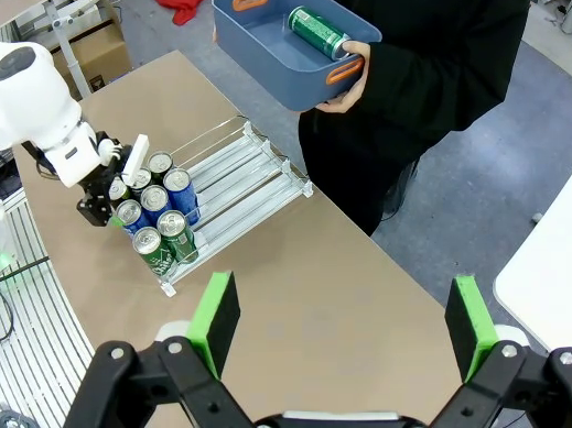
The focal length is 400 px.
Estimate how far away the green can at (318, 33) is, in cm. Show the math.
True span ≈ 5.3 cm
Edges: (312, 44), (328, 20)
Apparent span = √((328 - 312)² + (44 - 20)²) = 29 px
Depth = focal length · true span / apparent span = 400 · 5.3 / 29 = 73.1 cm
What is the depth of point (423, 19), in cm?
63.3
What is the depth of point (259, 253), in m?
0.78
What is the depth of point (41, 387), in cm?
64.3
